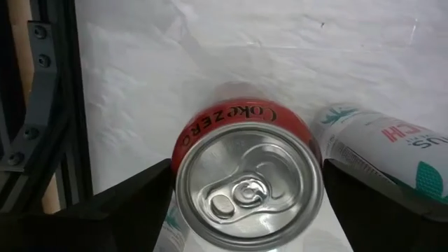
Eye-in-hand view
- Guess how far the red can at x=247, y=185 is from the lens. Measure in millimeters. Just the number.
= 93
